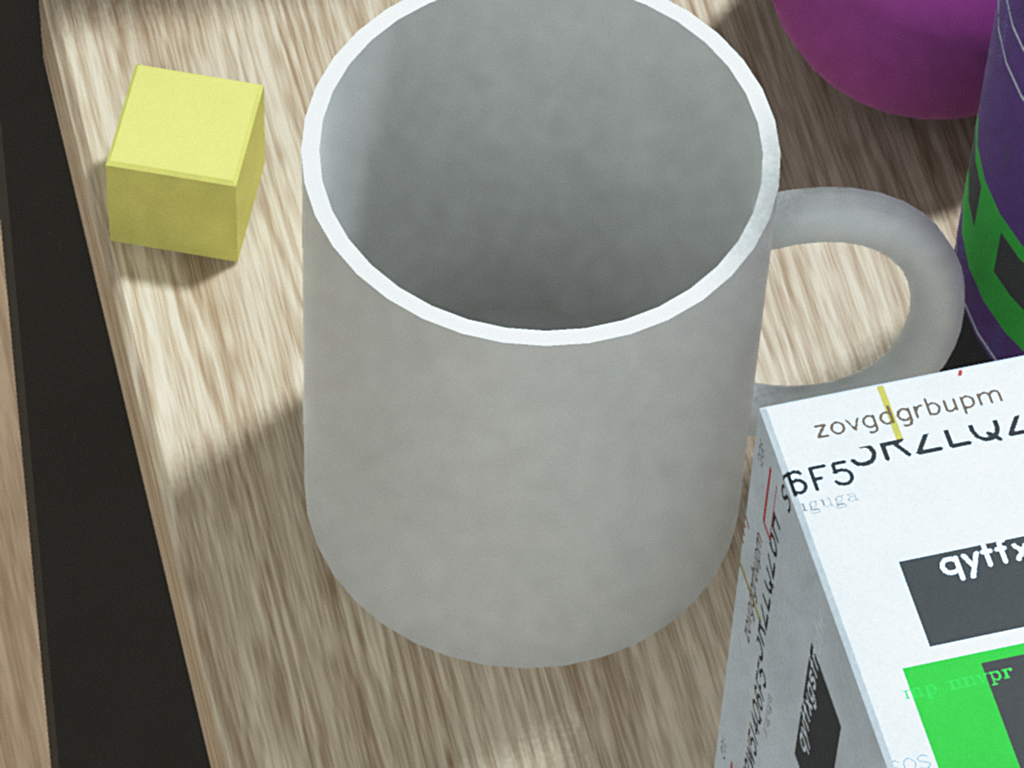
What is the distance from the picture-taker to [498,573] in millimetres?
859

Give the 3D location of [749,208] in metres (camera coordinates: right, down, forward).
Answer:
(0.042, -0.031, 0.849)

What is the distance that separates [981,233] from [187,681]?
0.398 metres

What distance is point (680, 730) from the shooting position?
2.879 ft

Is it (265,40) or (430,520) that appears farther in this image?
(265,40)

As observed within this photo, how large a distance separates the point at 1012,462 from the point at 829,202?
159mm

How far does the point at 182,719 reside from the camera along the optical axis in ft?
4.021

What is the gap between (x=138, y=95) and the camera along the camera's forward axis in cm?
92.7

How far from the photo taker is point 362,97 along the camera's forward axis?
2.784 ft

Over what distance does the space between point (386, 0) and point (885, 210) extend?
0.171m

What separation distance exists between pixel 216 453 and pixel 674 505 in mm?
101

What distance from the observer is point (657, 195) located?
0.885 metres

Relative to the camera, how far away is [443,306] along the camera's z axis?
921 mm

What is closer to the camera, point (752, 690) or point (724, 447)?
point (752, 690)

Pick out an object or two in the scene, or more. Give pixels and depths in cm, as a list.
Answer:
- mug (553, 227): 90.6 cm

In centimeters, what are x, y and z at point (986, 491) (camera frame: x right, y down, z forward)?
(6.7, 1.5, 68.2)

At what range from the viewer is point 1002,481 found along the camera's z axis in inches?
26.89
